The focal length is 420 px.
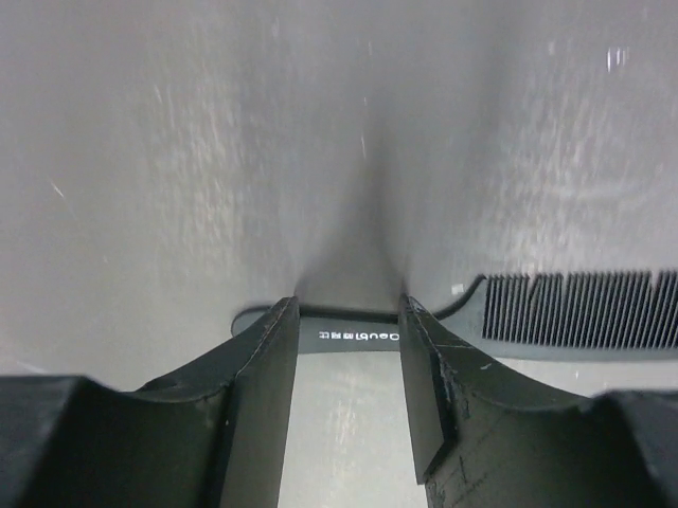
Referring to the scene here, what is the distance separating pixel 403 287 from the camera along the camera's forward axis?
0.485 ft

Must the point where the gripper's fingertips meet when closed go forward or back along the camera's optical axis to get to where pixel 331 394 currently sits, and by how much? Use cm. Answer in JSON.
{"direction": "forward", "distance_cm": 2.3}

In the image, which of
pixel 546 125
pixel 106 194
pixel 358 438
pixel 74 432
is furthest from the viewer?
pixel 358 438

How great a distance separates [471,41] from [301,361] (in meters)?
0.126

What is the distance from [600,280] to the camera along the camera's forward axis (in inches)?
5.49

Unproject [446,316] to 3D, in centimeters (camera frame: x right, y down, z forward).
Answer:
(3.7, 2.3, 15.1)

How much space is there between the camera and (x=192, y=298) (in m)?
0.159

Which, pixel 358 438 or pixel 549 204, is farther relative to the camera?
pixel 358 438

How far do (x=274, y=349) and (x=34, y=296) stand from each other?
12.3cm

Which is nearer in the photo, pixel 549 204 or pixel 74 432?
pixel 74 432

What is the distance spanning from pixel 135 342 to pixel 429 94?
14.8cm

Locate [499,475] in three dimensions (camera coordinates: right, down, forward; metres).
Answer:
(0.022, 0.031, 0.058)

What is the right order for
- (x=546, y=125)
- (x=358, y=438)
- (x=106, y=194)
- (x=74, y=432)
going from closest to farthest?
(x=74, y=432) < (x=546, y=125) < (x=106, y=194) < (x=358, y=438)

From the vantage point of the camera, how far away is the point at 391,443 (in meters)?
0.182

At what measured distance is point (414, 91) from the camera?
120 millimetres

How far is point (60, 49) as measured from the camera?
12.4cm

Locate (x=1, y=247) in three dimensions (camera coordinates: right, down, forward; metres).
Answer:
(-0.132, -0.003, 0.157)

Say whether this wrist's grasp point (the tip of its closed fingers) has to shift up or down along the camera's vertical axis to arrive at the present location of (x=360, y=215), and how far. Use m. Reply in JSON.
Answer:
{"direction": "up", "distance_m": 0.032}

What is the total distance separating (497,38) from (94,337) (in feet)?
0.603

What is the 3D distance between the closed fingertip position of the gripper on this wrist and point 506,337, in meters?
0.060

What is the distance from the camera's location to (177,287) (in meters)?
0.157

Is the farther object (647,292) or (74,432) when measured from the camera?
(647,292)

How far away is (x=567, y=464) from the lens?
0.136 feet

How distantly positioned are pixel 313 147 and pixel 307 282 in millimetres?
48

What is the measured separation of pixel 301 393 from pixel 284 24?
0.136 metres

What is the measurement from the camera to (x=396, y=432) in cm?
17.8

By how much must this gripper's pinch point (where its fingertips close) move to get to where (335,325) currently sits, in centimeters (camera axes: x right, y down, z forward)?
(-0.4, 0.8, 0.8)
